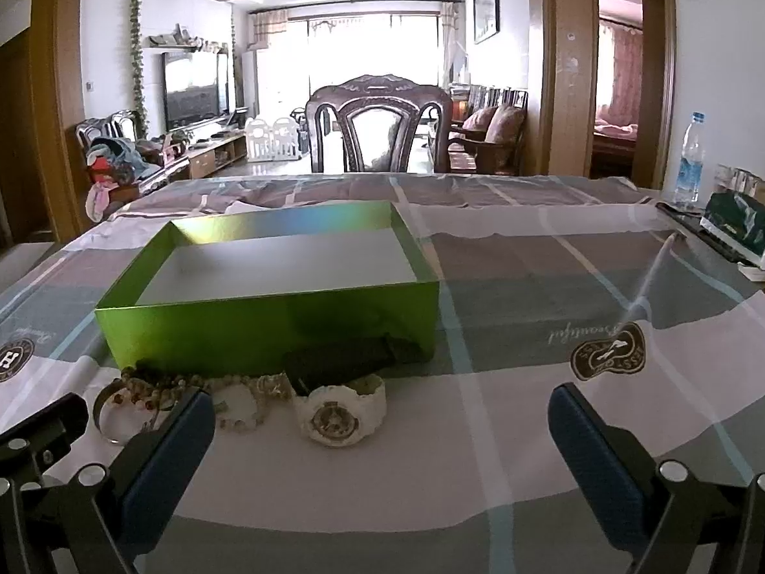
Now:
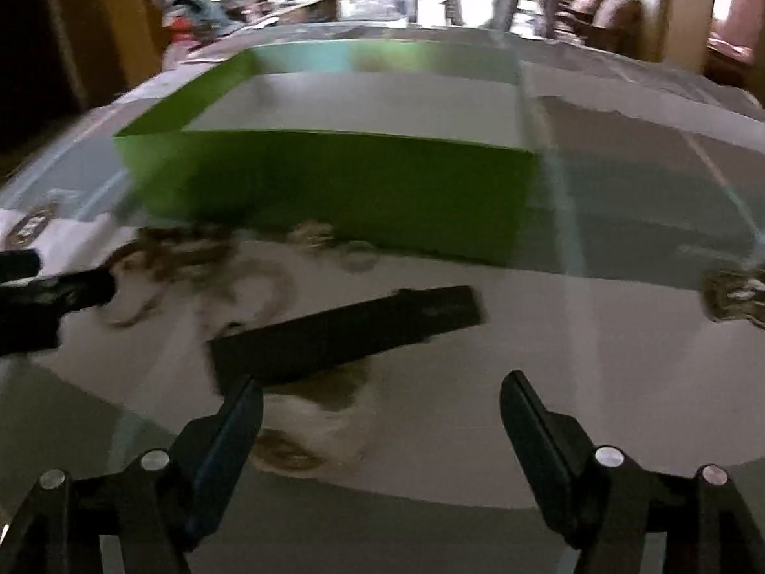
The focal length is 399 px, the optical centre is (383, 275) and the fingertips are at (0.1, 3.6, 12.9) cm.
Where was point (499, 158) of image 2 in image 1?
[401, 291]
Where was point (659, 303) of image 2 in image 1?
[534, 379]
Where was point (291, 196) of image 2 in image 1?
[242, 345]
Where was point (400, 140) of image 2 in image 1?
[319, 294]
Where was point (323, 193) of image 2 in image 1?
[267, 340]
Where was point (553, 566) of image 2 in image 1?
[484, 570]
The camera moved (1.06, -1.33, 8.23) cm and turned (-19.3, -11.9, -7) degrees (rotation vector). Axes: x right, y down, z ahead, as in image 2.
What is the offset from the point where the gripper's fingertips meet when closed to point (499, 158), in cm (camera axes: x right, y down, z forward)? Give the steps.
Match in image 1: (401, 291)
Lens distortion: too large to triangulate
Depth by eye ≈ 18.1 cm
Right of the camera ≈ 5.6 cm
Down from the camera ≈ -5.6 cm
From the fingertips = (right, down, depth) - fingertips = (5.6, -5.6, 18.1) - (0.1, 3.6, 12.9) = (5.5, -9.2, 5.2) cm
Between the fingers? no
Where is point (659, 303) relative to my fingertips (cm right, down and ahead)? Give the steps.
Match in image 1: (534, 379)
Lens distortion: too large to triangulate
Depth by eye ≈ 20.3 cm
Right of the camera ≈ 17.1 cm
Down from the camera ≈ 1.8 cm
From the fingertips = (right, down, depth) - fingertips = (17.1, 1.8, 20.3) - (0.1, 3.6, 12.9) = (17.0, -1.8, 7.4) cm
Between the fingers? no
